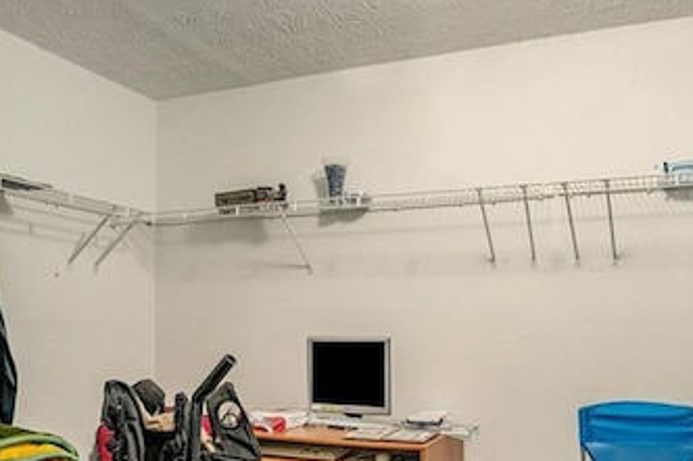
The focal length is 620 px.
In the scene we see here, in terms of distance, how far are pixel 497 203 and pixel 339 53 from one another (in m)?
1.05

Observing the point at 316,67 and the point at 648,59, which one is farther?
the point at 316,67

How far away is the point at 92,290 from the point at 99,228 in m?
0.32

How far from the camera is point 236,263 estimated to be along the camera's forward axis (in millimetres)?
3505

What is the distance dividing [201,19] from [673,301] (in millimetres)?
2320

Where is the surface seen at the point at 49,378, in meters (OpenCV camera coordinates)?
(-1.37, 0.71, 3.05)

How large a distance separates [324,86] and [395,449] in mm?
1881

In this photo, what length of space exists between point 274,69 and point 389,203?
909mm

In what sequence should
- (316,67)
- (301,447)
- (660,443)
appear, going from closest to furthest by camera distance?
(660,443) < (301,447) < (316,67)

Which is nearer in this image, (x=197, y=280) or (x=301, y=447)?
(x=301, y=447)

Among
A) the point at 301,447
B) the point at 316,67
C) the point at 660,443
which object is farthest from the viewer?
the point at 316,67

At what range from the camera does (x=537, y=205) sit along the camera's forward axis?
9.07 ft

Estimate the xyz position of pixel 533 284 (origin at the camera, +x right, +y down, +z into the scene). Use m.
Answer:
(0.86, 0.25, 2.73)

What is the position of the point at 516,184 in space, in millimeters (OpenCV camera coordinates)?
(793, -206, 2823)

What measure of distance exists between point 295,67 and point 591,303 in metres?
1.87

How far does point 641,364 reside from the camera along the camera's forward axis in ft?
8.11

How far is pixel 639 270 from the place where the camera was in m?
2.53

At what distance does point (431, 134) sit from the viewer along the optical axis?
3.06m

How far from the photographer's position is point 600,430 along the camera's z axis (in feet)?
7.80

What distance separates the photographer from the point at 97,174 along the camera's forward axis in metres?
3.45

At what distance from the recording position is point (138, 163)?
12.1ft

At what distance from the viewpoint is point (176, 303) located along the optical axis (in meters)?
3.65
